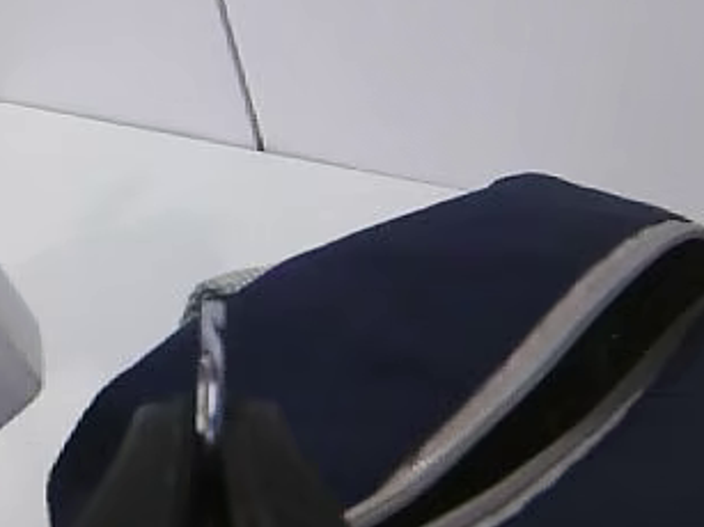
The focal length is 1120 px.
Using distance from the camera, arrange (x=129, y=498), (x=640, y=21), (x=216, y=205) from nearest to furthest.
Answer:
(x=129, y=498) < (x=640, y=21) < (x=216, y=205)

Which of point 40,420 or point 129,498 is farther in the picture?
point 40,420

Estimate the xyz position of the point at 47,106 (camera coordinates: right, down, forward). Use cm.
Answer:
(-23.0, -11.9, 82.8)

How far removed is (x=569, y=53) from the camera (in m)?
0.576

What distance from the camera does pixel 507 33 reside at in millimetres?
584

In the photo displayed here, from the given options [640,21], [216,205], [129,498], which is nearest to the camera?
[129,498]

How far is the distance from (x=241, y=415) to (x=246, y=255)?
1.818ft

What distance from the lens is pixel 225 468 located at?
102 millimetres

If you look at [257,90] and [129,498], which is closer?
[129,498]

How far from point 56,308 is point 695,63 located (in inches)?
14.64

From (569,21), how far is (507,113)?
0.235ft

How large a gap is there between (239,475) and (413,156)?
0.588m

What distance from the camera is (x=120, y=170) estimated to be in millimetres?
750

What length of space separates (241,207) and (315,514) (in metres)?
0.610

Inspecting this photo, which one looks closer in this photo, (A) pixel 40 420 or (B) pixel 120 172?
(A) pixel 40 420

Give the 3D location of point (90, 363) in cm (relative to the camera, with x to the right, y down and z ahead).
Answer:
(-14.6, 5.6, 61.8)

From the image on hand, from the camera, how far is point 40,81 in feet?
2.665

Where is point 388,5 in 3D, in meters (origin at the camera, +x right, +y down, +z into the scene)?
(0.019, -0.139, 0.609)

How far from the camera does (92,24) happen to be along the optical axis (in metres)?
0.739

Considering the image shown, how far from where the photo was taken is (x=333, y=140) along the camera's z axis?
2.306 ft

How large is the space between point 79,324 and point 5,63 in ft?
0.898

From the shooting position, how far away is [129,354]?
2.028 feet

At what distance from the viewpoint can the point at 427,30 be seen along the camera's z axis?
60.8cm
